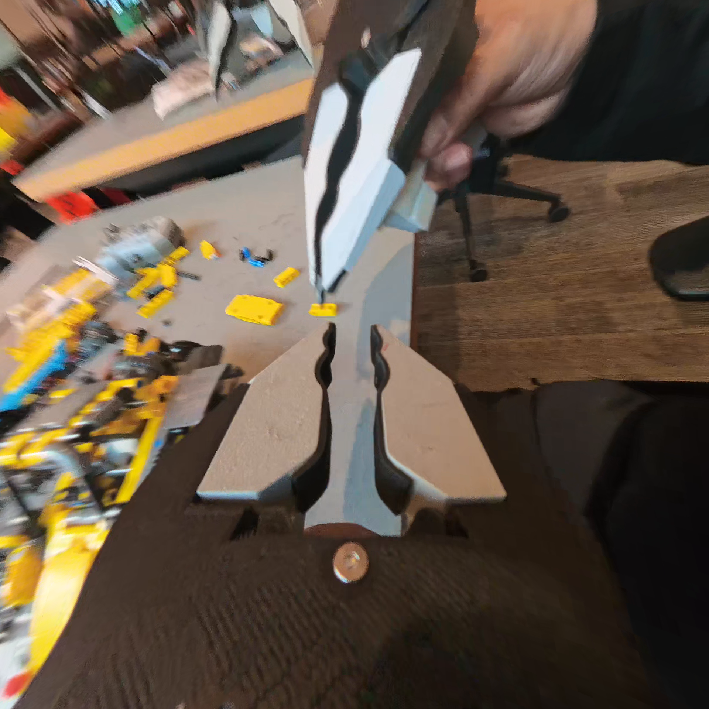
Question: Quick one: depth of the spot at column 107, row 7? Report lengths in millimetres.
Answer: ~3255 mm

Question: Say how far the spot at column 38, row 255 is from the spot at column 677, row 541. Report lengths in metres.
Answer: ~0.908 m

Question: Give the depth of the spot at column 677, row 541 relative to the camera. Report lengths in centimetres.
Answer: ~14.6 cm

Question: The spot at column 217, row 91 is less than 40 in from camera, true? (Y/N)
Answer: Y

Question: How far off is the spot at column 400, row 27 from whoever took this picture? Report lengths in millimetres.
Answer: ~122 mm

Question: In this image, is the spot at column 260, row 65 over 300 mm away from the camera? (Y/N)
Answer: Y

